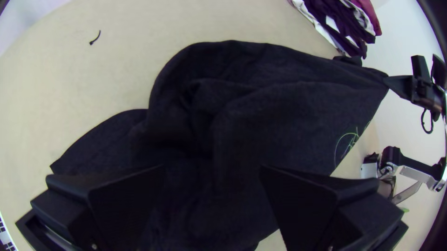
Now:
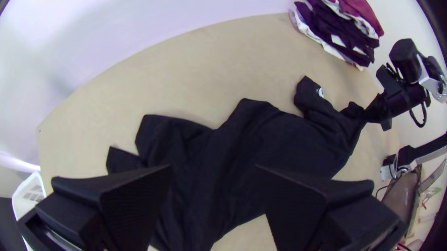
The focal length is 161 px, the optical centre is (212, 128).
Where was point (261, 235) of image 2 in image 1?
hidden
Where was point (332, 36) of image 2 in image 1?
[327, 17]
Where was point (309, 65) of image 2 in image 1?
[297, 33]
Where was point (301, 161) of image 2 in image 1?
[285, 116]
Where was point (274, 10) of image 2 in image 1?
out of view
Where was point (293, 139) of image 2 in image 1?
[275, 83]
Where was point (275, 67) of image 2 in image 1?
[259, 20]
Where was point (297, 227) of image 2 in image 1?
on the gripper
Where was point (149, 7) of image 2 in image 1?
out of view
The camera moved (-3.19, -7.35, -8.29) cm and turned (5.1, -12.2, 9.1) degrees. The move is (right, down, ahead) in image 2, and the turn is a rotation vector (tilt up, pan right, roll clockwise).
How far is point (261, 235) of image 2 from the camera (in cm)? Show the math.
Match in image 1: hidden, so can't triangulate
Depth ~ 24.6 cm
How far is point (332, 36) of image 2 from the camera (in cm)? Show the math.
Match in image 1: (327, 17)
Lens distortion: too large to triangulate
Depth ~ 34.4 cm
